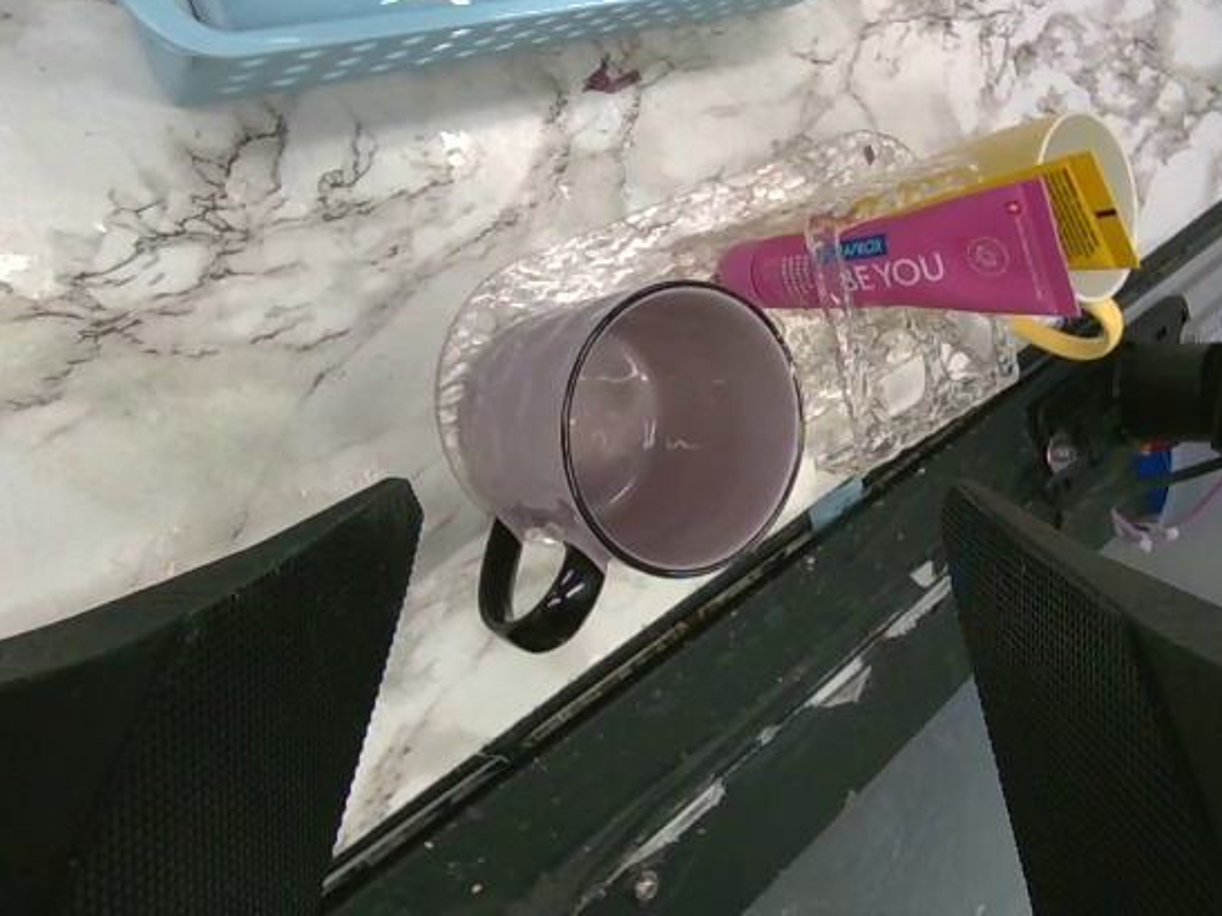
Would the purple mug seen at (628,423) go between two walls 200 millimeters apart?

Yes.

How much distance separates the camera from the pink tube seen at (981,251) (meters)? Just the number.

0.277

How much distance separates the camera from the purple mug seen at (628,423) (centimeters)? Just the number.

33.8

